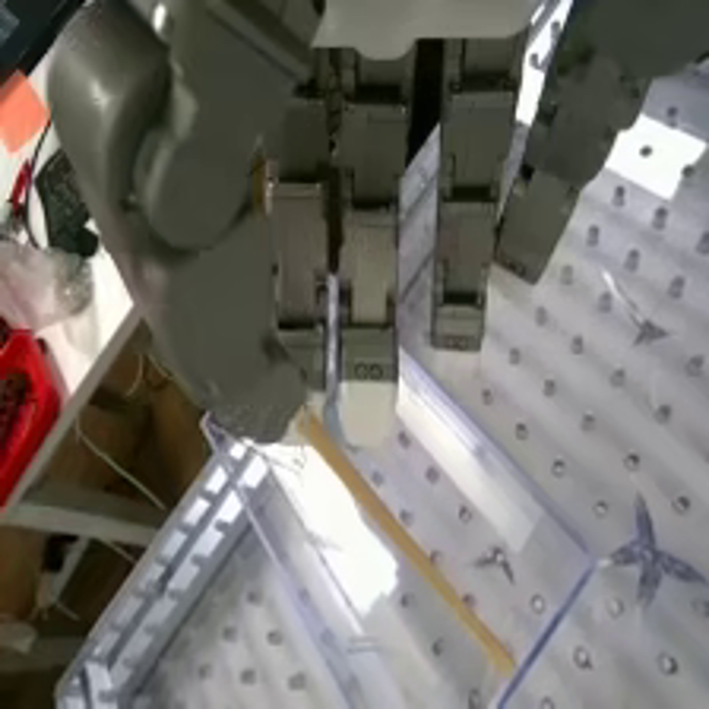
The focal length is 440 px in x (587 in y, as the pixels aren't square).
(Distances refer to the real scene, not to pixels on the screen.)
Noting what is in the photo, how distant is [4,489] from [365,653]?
0.508m

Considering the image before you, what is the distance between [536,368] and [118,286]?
521mm

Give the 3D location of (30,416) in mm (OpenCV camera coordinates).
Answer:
(-417, 61, 545)

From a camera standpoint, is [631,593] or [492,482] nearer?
[631,593]

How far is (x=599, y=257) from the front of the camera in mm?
265

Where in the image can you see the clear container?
[501,460]

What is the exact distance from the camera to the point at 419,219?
0.330 metres

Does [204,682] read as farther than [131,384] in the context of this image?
No

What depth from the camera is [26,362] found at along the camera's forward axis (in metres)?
0.572

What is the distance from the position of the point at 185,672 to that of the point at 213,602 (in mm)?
39

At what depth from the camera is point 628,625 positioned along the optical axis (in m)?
0.208

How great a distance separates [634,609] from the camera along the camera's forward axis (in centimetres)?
20.9

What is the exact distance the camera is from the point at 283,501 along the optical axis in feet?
1.006

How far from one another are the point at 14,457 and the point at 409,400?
50.7 centimetres

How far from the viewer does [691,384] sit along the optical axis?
0.742ft

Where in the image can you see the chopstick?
[403, 542]

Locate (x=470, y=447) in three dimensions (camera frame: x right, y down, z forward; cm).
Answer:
(6.7, 4.3, 26.3)

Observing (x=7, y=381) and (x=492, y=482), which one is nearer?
(x=492, y=482)

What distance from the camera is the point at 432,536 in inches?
10.16
